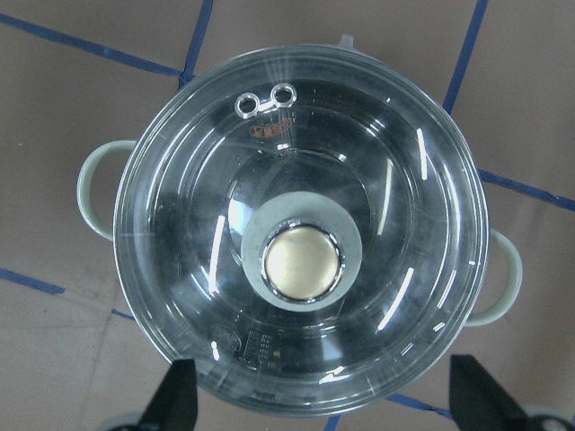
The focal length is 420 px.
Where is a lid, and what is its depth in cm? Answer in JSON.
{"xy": [300, 220], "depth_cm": 21.1}
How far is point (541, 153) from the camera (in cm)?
39.6
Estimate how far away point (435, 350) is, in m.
0.28
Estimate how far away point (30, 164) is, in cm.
40.6
